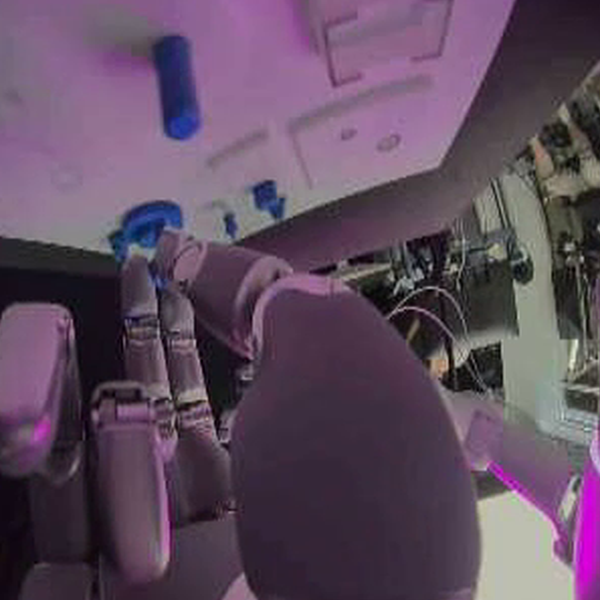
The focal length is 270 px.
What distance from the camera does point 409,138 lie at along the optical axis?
0.819 feet

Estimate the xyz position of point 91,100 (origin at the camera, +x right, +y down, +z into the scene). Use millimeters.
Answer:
(-101, -91, 104)

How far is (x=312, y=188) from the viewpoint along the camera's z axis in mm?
300

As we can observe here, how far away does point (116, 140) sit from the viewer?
0.137m

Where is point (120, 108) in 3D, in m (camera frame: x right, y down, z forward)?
(-0.093, -0.092, 0.119)

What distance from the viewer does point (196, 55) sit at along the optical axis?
0.116m

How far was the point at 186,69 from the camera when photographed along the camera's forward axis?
0.093m

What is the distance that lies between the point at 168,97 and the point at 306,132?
133 mm

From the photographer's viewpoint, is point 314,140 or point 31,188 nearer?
point 31,188

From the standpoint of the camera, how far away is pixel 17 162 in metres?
0.099

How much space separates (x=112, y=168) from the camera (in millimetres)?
156

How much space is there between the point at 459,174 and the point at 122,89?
0.424 m

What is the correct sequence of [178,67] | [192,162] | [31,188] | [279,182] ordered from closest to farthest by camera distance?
1. [178,67]
2. [31,188]
3. [192,162]
4. [279,182]

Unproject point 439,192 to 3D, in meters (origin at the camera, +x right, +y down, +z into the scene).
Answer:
(0.234, -0.146, 0.429)

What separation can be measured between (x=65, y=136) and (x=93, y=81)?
0.123 feet

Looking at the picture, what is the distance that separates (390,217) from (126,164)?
1.451 ft

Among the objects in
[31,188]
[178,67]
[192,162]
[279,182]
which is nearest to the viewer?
[178,67]

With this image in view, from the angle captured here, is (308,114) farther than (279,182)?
No

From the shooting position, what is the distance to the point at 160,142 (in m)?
0.159

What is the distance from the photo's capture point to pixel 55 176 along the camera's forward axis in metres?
0.129

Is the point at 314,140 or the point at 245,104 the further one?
the point at 314,140

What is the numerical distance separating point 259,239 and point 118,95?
0.302 metres

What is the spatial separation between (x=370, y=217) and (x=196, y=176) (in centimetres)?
32.8
